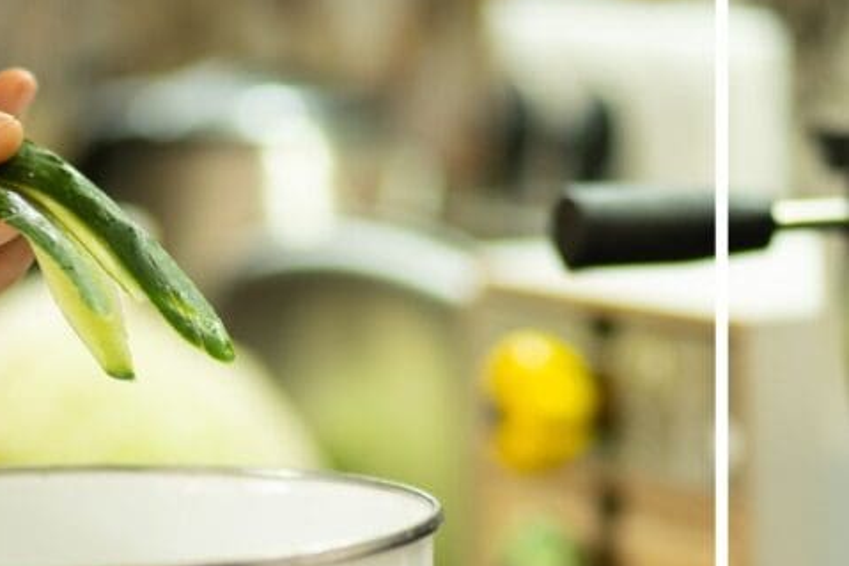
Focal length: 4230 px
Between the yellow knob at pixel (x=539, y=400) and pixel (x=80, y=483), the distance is 1.5 feet.
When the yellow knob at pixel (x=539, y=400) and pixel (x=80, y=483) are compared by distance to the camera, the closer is pixel (x=80, y=483).
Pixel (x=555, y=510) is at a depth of 4.4 feet.
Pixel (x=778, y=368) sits 4.0 feet from the camera.
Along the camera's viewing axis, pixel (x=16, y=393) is 4.4 feet out.
